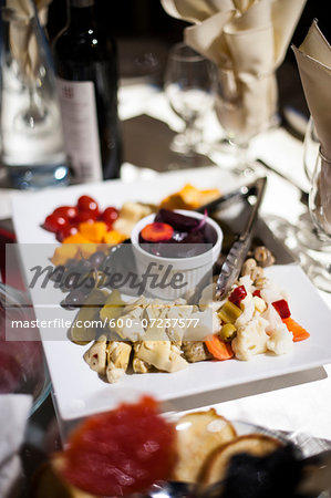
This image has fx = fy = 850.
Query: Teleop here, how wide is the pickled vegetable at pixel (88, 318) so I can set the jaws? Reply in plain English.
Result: About 0.021 m, judging by the image.
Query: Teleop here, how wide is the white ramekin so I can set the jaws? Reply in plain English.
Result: About 0.090 m, judging by the image.
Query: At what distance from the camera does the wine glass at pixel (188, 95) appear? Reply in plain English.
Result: The wine glass at pixel (188, 95) sits about 1.165 m away.
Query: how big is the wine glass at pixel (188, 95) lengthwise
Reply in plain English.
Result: 0.156 m, roughly.
